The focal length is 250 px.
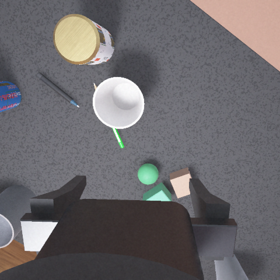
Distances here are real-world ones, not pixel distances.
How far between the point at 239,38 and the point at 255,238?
3.206 feet

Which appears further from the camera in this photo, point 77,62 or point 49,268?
point 77,62

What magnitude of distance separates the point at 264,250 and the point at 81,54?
22.48 inches

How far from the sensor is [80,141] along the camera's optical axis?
1.717 ft

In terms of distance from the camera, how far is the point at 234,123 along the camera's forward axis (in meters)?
0.487

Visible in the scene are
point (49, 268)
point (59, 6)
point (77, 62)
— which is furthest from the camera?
point (59, 6)

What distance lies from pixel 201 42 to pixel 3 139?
44.1cm

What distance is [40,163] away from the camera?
54.5 centimetres

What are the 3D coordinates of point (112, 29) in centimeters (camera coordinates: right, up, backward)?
(-4.9, 20.0, -45.4)

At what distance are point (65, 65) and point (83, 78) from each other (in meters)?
0.040

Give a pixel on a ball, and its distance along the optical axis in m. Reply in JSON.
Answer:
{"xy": [147, 173], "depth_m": 0.488}

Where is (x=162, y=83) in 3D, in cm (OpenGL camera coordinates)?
(4.3, 10.9, -47.5)

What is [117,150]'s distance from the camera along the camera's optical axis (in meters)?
0.523

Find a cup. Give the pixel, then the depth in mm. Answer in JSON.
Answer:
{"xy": [118, 102], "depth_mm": 489}

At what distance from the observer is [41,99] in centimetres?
50.3

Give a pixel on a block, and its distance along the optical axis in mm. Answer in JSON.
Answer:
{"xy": [181, 182], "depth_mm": 499}

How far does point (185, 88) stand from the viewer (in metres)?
0.474

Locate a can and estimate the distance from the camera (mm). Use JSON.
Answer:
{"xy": [82, 41], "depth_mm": 348}

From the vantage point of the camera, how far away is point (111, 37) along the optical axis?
0.445 m

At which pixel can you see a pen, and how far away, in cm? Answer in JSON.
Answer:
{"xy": [56, 89], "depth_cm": 48.4}

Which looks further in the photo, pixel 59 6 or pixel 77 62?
pixel 59 6

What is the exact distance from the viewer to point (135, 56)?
0.464 metres
